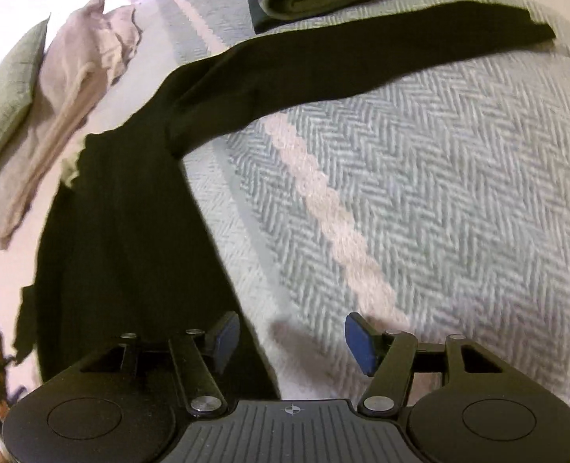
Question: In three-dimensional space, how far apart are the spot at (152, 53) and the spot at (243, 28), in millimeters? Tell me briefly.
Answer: Roughly 233 mm.

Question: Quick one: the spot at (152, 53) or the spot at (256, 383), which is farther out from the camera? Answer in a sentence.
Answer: The spot at (152, 53) is further away.

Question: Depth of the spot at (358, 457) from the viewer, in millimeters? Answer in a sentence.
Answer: I'd say 39 mm.

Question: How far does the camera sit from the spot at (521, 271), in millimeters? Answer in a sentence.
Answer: That's 114 mm.

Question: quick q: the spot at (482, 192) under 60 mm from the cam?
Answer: no

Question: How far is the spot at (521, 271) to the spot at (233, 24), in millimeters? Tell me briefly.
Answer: Roughly 430 mm.

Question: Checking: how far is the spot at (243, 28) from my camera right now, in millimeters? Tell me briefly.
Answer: Depth: 318 mm.

